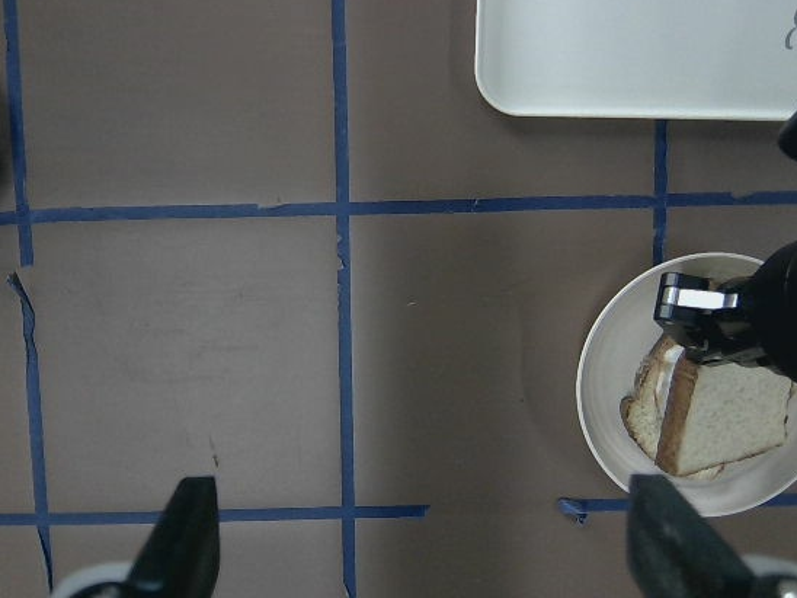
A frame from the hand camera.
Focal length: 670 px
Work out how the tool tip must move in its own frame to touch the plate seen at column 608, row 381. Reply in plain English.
Measured from the fingertips in the gripper's frame, the plate seen at column 608, row 381 lies 17.2 cm right, 8.2 cm down and 35.1 cm forward.

